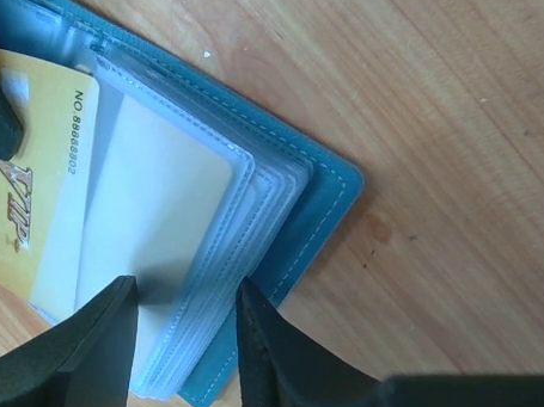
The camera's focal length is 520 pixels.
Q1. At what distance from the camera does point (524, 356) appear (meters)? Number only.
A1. 0.140

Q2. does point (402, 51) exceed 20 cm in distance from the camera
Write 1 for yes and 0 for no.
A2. 0

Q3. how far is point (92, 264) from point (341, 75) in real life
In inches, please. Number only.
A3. 3.5

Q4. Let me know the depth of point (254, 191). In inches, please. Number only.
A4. 4.8

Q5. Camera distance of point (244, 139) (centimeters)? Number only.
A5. 12.5

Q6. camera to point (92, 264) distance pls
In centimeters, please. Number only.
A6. 15.0

